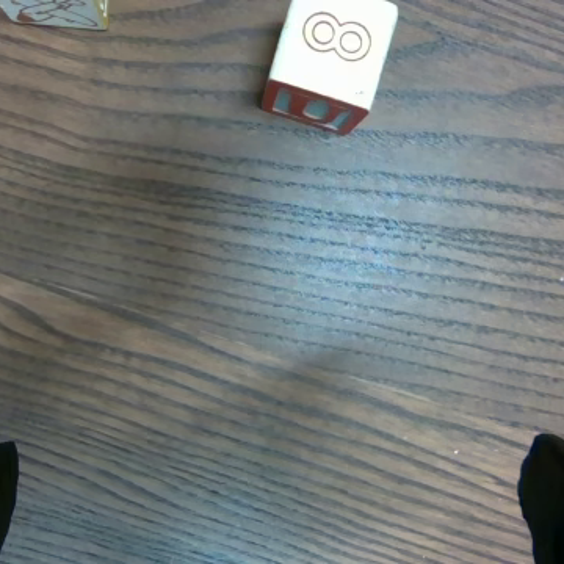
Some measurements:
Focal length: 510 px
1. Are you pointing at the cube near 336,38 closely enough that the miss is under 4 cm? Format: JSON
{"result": false}
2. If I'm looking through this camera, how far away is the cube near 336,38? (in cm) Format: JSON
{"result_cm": 14.2}
